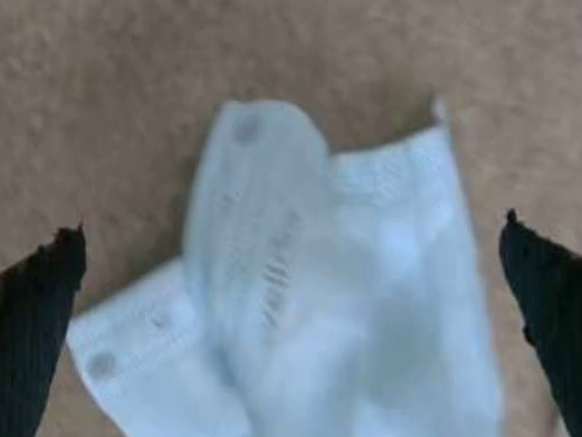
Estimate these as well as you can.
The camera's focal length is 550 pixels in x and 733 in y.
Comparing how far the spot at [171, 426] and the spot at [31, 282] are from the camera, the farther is the spot at [171, 426].
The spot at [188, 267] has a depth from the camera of 4.8 inches.
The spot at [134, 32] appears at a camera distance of 5.0 inches.
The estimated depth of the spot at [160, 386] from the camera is 5.1 inches.
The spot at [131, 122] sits 5.1 inches from the camera.
